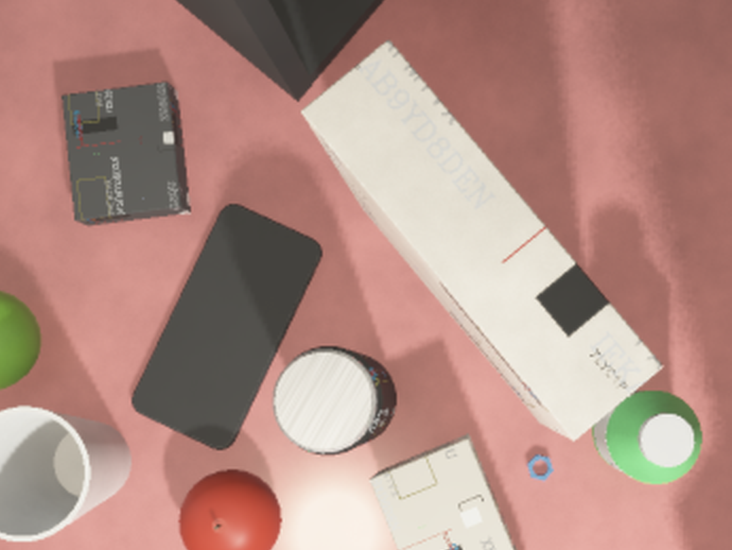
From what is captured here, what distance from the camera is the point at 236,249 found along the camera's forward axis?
0.76 meters

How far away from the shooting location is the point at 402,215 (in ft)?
1.60

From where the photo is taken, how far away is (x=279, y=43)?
67.1cm

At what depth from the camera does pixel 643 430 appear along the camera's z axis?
0.59 meters

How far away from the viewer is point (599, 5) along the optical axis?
761mm

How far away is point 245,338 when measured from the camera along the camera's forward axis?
29.65 inches

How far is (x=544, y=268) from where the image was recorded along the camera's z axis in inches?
18.82

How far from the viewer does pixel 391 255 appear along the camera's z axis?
0.76 metres

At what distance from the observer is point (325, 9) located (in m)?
0.76
